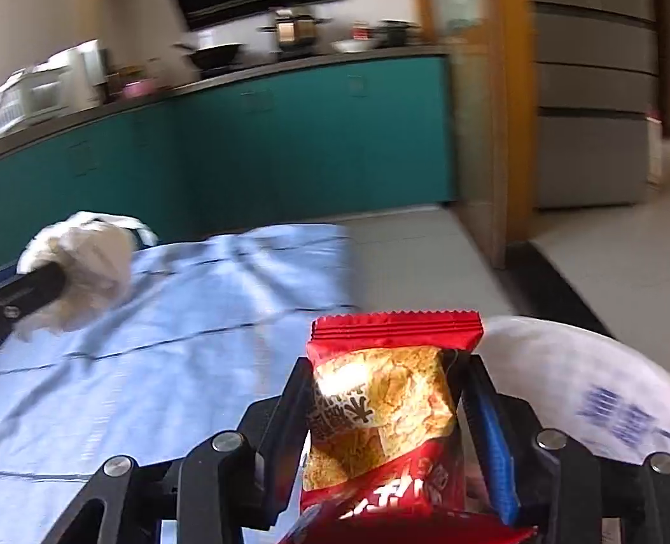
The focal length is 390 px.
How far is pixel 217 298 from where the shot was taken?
0.438m

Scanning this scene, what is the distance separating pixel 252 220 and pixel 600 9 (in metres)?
1.949

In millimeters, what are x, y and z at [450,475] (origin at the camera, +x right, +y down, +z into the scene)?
(26, 49, 81)

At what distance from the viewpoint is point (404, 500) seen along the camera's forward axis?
72 millimetres

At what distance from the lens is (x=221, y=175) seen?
1.787 metres

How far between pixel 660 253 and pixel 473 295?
0.891m

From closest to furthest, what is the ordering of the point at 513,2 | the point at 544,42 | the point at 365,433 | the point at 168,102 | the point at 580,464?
the point at 580,464, the point at 365,433, the point at 513,2, the point at 544,42, the point at 168,102

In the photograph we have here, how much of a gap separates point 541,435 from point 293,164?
179.0 centimetres

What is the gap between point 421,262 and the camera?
1.438 meters

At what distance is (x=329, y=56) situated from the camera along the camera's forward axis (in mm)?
1523

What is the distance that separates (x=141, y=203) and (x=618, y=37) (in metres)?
2.173

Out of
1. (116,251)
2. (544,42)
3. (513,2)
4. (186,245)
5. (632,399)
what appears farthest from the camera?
(544,42)

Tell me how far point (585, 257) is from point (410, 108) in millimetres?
985

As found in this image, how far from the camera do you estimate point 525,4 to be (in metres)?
0.979

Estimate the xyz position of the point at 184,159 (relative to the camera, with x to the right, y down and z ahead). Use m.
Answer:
(-0.742, -0.537, 1.752)

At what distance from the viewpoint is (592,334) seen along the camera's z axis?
0.956 ft

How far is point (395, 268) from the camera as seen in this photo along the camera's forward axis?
1.429 metres

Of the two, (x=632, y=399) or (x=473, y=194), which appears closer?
(x=632, y=399)

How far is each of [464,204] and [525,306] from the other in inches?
26.12

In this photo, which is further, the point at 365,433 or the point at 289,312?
the point at 289,312

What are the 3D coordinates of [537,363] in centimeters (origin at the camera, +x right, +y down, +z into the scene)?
(18.7, 8.7, 32.3)

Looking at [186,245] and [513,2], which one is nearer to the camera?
[186,245]

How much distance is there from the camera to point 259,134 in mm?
1695
